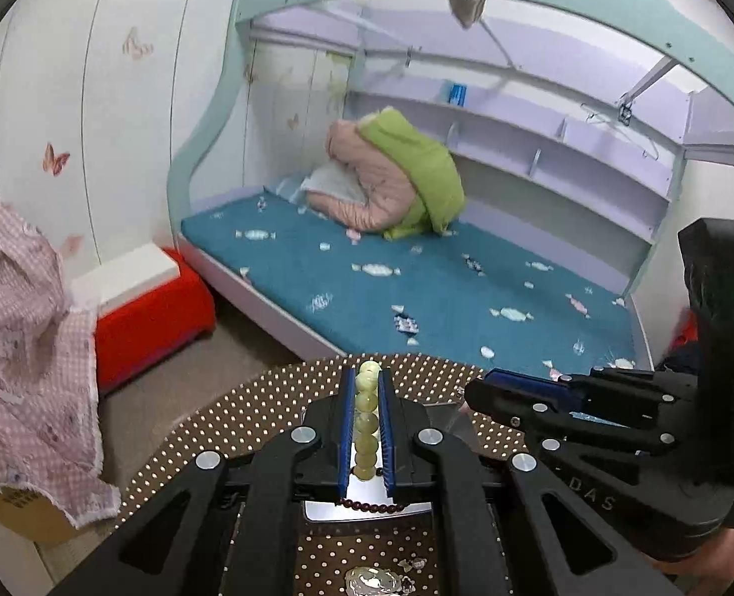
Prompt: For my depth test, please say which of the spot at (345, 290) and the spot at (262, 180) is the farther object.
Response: spot at (262, 180)

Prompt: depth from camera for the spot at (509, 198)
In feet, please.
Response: 4.7

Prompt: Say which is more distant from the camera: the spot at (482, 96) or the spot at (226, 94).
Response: spot at (482, 96)

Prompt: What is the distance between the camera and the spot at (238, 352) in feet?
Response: 4.0

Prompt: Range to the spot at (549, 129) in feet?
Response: 3.7

